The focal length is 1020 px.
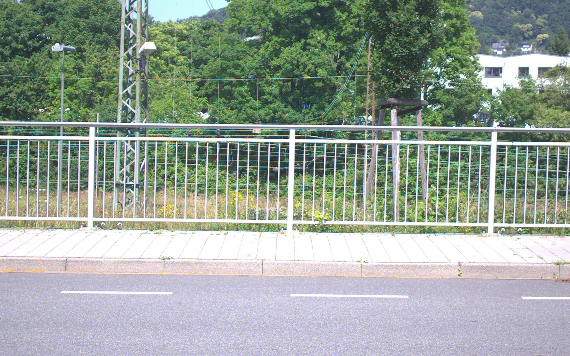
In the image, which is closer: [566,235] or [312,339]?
[312,339]

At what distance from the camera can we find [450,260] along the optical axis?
33.9 feet

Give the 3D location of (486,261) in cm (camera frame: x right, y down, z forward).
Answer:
(203, 83, 1030)

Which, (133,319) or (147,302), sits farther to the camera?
(147,302)

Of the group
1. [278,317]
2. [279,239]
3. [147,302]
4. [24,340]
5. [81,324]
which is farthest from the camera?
[279,239]

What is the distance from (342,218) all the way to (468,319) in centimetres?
499

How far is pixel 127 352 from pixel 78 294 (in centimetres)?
237

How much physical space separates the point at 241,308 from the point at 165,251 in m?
2.82

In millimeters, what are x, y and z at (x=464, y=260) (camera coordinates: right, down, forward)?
(1813, 827, 10307)

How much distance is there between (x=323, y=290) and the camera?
882 centimetres

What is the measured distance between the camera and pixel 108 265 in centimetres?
1038

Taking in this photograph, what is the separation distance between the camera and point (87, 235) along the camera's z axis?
11.4 m

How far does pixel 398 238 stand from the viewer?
1157 centimetres

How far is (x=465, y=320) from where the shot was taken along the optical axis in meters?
7.53

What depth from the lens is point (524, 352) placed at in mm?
6478

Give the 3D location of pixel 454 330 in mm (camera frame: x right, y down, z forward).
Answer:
(1186, 1062, 7148)

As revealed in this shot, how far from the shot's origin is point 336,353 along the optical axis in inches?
248

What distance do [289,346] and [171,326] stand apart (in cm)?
99

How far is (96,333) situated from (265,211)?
635 centimetres

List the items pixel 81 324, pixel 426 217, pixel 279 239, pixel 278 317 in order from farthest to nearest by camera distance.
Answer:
1. pixel 426 217
2. pixel 279 239
3. pixel 278 317
4. pixel 81 324

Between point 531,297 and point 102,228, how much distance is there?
5.47 m

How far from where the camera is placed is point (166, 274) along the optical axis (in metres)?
9.69

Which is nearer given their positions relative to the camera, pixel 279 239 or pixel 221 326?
pixel 221 326
